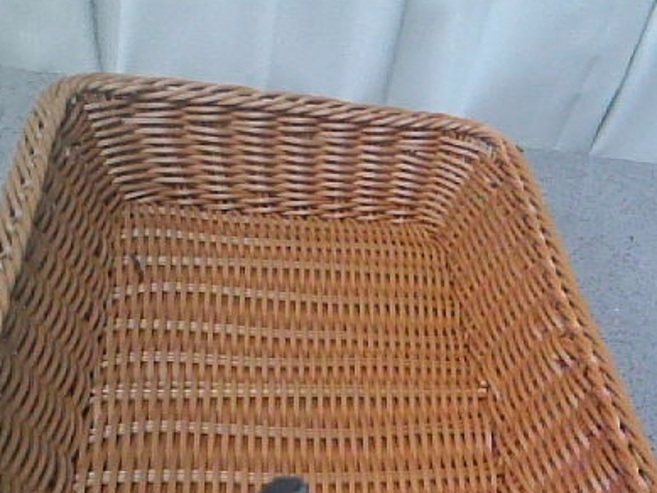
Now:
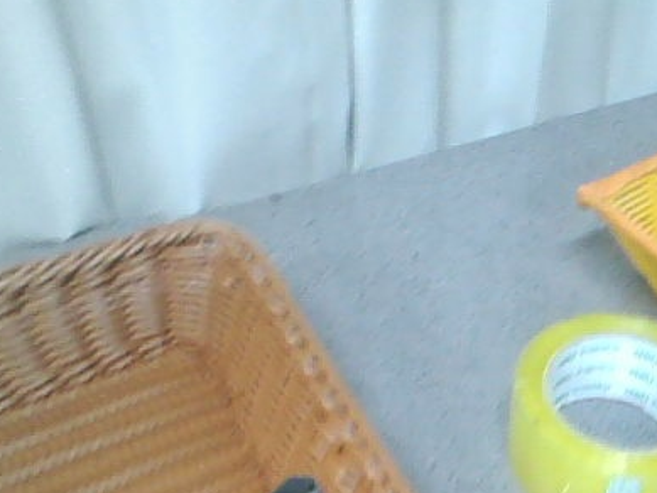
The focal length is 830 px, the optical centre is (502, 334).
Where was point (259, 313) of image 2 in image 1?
[511, 209]
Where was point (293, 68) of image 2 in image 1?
[590, 35]
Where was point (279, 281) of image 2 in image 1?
[536, 191]
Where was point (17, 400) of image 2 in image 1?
[281, 210]
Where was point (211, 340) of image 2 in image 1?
[451, 226]
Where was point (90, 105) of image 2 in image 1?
[411, 7]
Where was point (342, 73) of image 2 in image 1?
[625, 58]
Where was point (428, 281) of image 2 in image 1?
[638, 261]
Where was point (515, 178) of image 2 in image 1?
out of view
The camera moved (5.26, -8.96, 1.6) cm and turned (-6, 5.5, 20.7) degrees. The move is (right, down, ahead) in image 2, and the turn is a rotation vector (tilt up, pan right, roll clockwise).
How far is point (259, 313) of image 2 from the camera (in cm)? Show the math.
Match in image 1: (511, 209)
Lens distortion: small
With the camera's turn undone = (511, 209) rotated by (6, -5.5, -20.7) degrees = (370, 139)
Parallax in y = 139 − 313 = -174 px
Pixels from centre = 139 − 334 = -195 px
Depth = (focal length × move down − pixels from centre × move ahead) ÷ parallax = (830 × (-8.96) − (-195) × 1.6) ÷ (-174) = (-7436.8 − (-312)) ÷ (-174) = -7124.8 ÷ (-174) = 40.9 cm
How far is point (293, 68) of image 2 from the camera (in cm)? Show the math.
Match in image 1: (590, 35)
Lens distortion: small
With the camera's turn undone = (590, 35) rotated by (6, -5.5, -20.7) degrees = (381, -64)
Parallax in y = -64 − 68 = -132 px
Pixels from centre = -64 − 334 = -398 px
Depth = (focal length × move down − pixels from centre × move ahead) ÷ parallax = (830 × (-8.96) − (-398) × 1.6) ÷ (-132) = (-7436.8 − (-636.8)) ÷ (-132) = -6800 ÷ (-132) = 51.5 cm
